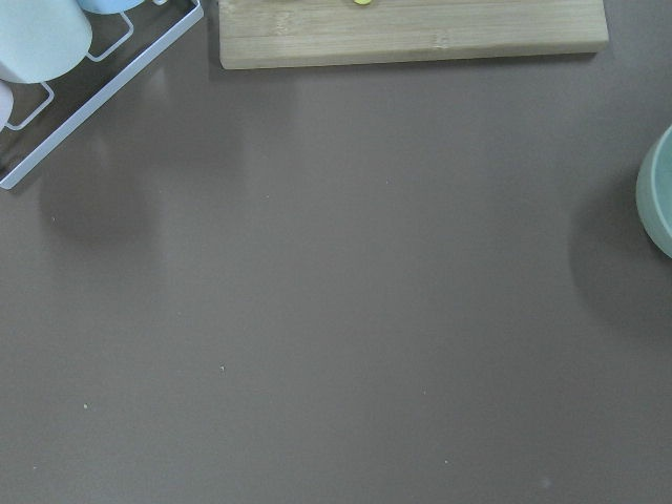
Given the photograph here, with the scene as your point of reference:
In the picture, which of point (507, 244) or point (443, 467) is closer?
point (443, 467)

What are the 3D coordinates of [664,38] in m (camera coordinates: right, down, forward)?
(0.287, -0.190, 0.424)

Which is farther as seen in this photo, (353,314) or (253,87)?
(253,87)

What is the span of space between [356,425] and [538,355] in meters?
0.152

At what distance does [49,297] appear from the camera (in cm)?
38.6

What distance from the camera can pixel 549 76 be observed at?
0.417 metres

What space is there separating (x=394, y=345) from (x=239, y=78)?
25.7cm

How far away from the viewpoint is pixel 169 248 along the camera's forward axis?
0.392m

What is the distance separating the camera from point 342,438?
0.373m

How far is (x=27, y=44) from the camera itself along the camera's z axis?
0.303m

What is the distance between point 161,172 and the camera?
0.401 m

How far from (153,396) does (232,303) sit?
92 mm

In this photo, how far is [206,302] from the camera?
0.386 m

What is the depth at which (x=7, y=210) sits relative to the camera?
39.5 cm

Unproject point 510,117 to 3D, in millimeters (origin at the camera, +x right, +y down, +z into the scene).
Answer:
(147, -116, 412)

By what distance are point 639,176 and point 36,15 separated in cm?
43.5

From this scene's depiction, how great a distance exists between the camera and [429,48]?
404 mm

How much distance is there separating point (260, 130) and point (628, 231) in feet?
1.028

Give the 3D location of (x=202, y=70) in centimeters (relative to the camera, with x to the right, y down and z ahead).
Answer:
(-11.4, -15.6, 41.4)

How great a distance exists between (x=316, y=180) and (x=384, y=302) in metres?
0.115

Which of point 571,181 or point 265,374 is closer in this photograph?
point 265,374
